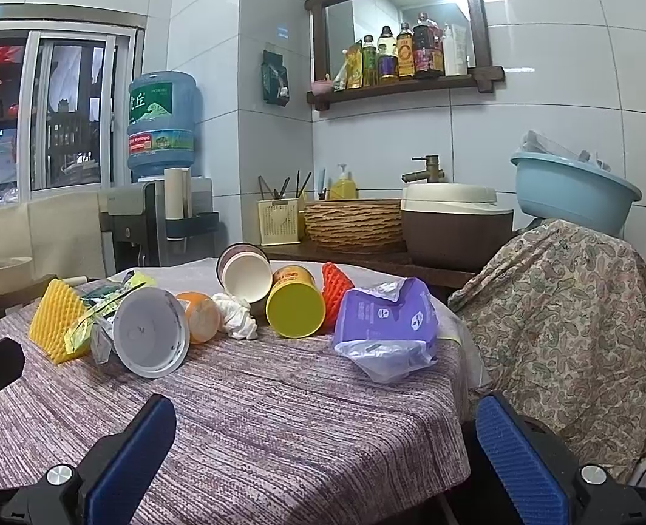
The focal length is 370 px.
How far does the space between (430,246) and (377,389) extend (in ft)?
1.782

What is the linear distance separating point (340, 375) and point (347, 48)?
1.420 metres

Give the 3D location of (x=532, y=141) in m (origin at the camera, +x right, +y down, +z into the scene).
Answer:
(0.513, -0.307, 0.785)

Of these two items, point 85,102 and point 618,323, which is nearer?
point 618,323

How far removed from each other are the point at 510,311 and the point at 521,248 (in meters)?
0.131

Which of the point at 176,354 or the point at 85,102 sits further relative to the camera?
the point at 85,102

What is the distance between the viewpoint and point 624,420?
0.556 meters

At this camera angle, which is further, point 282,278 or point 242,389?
point 282,278

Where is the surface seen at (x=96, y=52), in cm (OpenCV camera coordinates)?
(-98.4, -94.1, 122.3)

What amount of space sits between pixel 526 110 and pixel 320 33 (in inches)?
35.34

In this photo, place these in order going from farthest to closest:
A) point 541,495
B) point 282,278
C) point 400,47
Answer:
point 400,47, point 282,278, point 541,495

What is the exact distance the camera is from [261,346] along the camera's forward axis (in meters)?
0.421

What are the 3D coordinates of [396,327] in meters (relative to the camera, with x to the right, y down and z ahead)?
(0.078, 0.068, 0.383)

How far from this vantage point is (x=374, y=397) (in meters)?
0.305

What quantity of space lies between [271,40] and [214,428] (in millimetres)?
1414

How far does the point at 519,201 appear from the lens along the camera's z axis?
83.4cm

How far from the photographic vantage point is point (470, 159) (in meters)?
1.155

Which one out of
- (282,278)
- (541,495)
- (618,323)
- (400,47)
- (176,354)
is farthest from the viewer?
(400,47)

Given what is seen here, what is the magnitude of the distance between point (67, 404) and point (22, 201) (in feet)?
3.935

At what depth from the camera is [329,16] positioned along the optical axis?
1.368m

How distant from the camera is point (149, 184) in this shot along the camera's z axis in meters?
1.113

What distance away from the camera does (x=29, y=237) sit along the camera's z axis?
3.424 feet

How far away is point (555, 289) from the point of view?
2.122 ft
